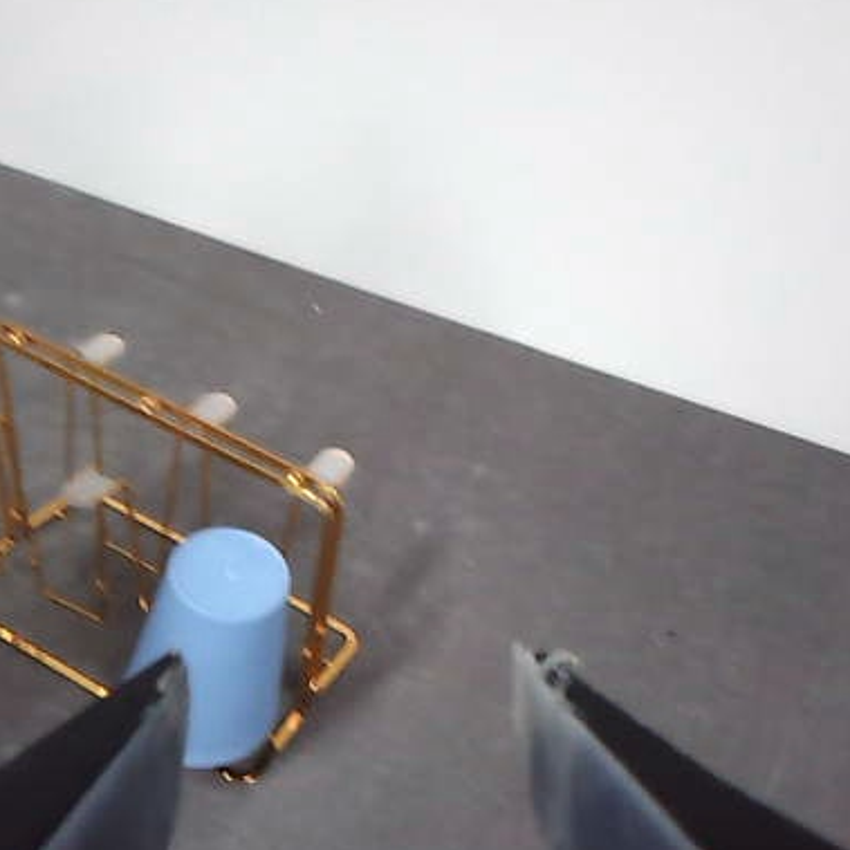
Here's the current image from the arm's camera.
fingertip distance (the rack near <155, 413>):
40.3 centimeters
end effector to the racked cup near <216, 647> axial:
28.9 centimeters
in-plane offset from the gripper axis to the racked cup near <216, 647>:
left 7.1 centimeters / down 16.5 centimeters
